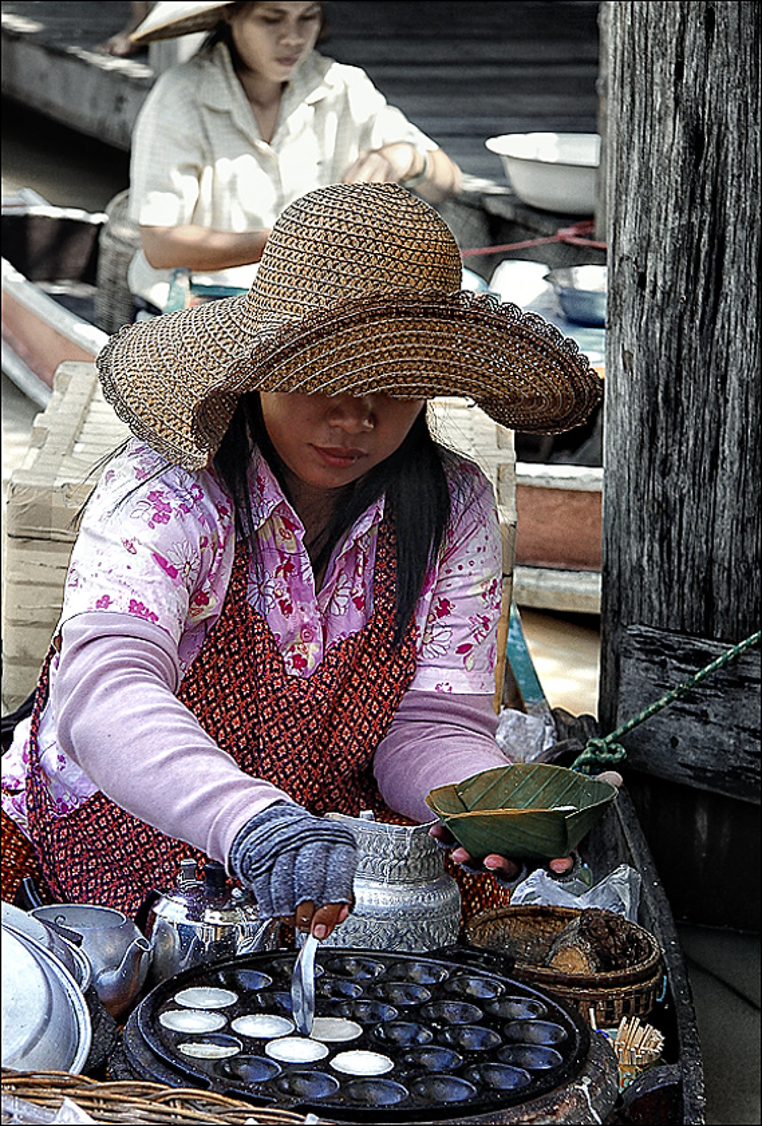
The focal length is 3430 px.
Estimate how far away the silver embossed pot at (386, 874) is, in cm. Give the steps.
Edges: (366, 812), (366, 948)
True span across the line of sight: about 11.6 cm
Span in the image = 948 - 812 = 136 px
Depth = focal length * true span / span in the image = 3430 * 11.6 / 136 = 292.6 cm
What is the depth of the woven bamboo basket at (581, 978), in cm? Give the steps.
Edges: (477, 916), (649, 1018)
True span across the line of sight: about 17.6 cm
Span in the image = sqrt((649 - 477)^2 + (1018 - 916)^2) = 200 px
Depth = focal length * true span / span in the image = 3430 * 17.6 / 200 = 301.8 cm
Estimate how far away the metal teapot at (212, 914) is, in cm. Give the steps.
Edges: (145, 927), (279, 927)
True span across the line of sight: about 11.5 cm
Span in the image = 279 - 145 = 134 px
Depth = focal length * true span / span in the image = 3430 * 11.5 / 134 = 294.4 cm
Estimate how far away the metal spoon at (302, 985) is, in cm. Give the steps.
Edges: (305, 935), (301, 1034)
True span across the line of sight: about 7.9 cm
Span in the image = sqrt((305 - 301)^2 + (1034 - 935)^2) = 99 px
Depth = focal length * true span / span in the image = 3430 * 7.9 / 99 = 273.7 cm
